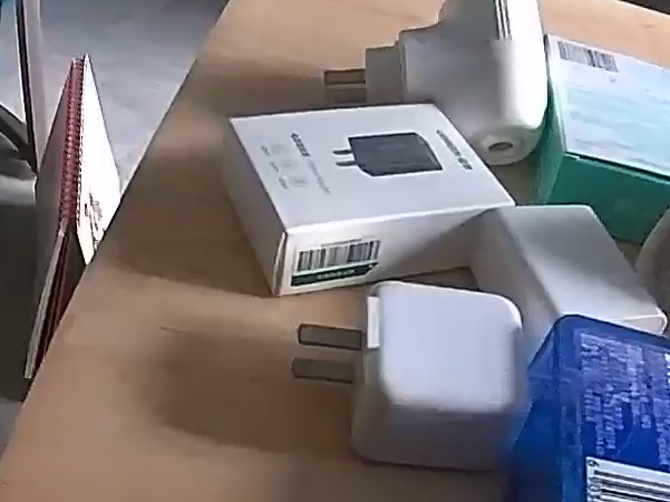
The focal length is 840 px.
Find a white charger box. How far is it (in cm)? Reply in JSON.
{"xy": [367, 195], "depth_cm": 24.2}
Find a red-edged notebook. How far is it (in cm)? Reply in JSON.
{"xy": [71, 206], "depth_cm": 56.4}
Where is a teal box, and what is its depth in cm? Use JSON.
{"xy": [634, 128], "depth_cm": 29.0}
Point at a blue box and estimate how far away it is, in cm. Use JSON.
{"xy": [634, 474], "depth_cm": 18.2}
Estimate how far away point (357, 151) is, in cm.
25.6
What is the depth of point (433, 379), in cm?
19.8
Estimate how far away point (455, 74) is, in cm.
28.1
